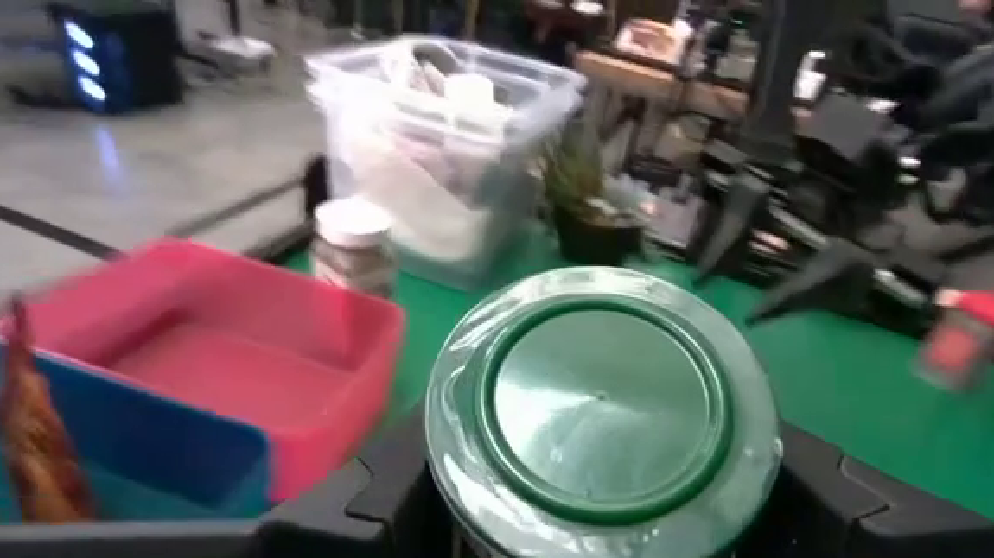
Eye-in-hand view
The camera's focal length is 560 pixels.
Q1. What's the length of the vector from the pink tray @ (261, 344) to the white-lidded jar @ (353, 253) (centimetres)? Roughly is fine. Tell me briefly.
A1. The Euclidean distance from the pink tray @ (261, 344) to the white-lidded jar @ (353, 253) measures 11 centimetres.

